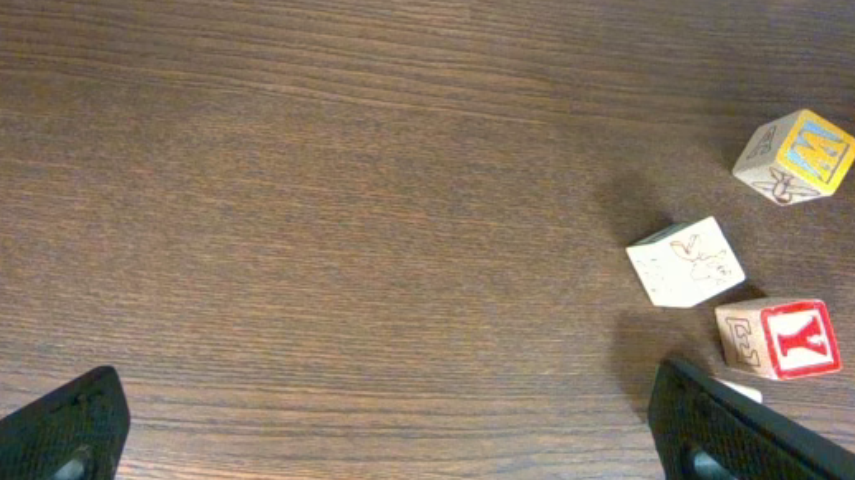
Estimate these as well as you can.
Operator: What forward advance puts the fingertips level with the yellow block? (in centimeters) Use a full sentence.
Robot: The forward distance from the fingertips along the gripper's axis to the yellow block is 15.5 cm.
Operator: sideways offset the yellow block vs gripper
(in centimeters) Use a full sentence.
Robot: Relative to the jaws, the side-to-side position of the yellow block is 19.3 cm to the right.
